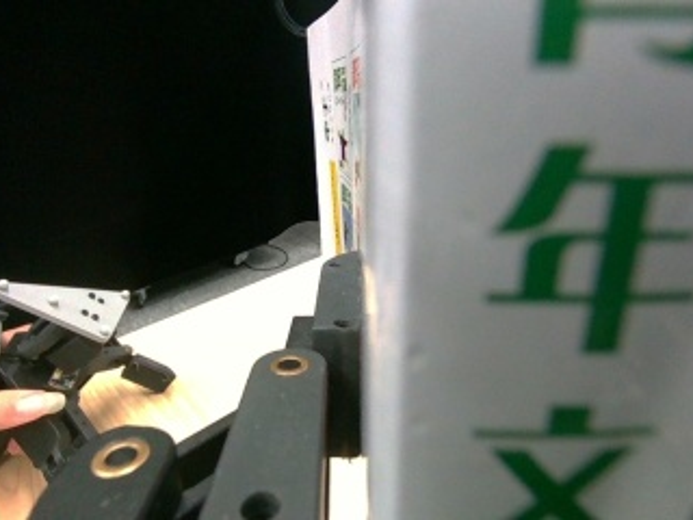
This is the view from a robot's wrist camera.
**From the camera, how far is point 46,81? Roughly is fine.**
Roughly 4 feet

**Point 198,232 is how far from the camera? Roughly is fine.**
Roughly 5 feet

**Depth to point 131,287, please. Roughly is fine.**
Roughly 5 feet

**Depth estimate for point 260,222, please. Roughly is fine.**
Roughly 6 feet

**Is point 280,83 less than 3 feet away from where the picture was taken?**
No

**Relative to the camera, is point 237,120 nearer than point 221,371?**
No

